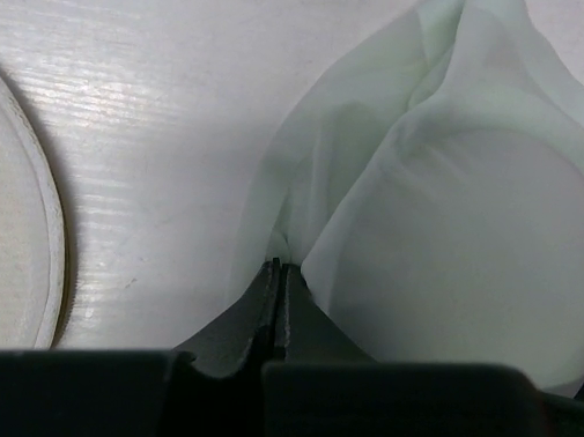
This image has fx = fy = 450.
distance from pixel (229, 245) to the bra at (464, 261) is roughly 0.082 m
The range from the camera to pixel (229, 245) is 0.149 m.
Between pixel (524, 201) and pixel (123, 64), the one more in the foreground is pixel (123, 64).
